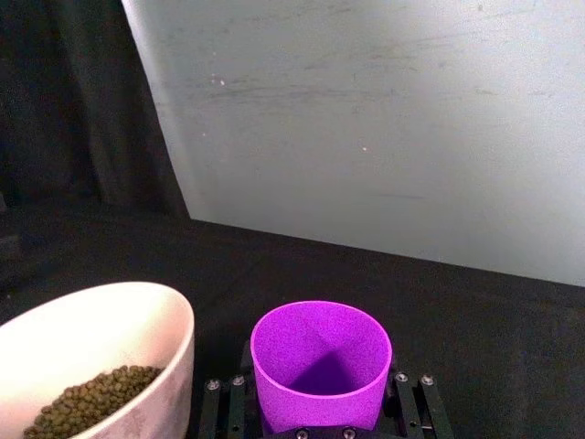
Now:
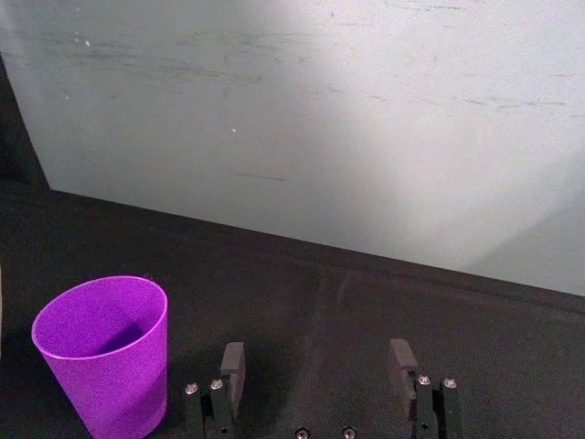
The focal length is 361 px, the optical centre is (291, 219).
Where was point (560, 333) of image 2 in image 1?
out of view
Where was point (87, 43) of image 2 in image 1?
[222, 82]
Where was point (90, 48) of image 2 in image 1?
[225, 86]
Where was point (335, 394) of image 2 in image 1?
out of view
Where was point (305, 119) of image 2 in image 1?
[447, 129]
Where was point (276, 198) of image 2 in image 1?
[413, 217]
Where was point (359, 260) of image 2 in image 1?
[564, 293]
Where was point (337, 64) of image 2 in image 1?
[486, 62]
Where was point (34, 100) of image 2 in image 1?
[177, 140]
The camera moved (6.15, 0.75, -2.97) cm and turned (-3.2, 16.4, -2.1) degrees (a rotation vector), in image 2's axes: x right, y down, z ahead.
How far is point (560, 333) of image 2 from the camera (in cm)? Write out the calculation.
Match in image 1: out of view, so can't triangulate
Estimated depth: about 31.1 cm
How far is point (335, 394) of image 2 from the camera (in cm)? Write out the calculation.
Match in image 1: out of view, so can't triangulate
Estimated depth: about 25.2 cm
